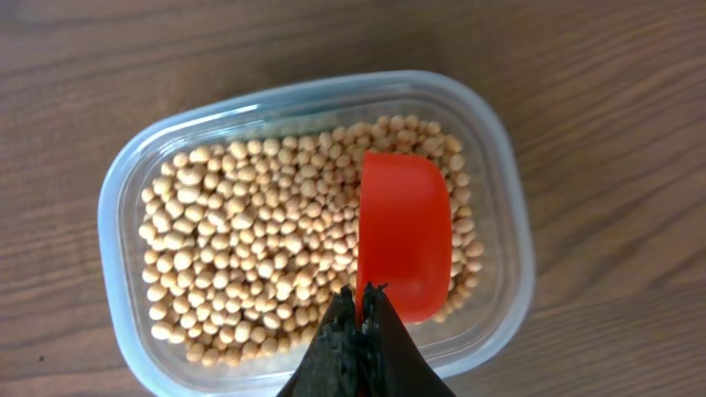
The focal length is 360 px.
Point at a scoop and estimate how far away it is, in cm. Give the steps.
Pixel: (405, 207)
Opposite edges: (359, 237), (450, 241)
Apparent size = sqrt((450 - 359)^2 + (241 - 237)^2) = 91 px
Actual size ≈ 3.0 cm
Distance = focal length * actual size / apparent size = 360 * 3.0 / 91 = 11.9 cm
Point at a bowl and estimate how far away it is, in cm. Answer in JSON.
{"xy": [298, 109], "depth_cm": 14.1}
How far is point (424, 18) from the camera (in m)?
0.21
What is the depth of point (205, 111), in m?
0.14
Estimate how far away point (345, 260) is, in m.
0.16
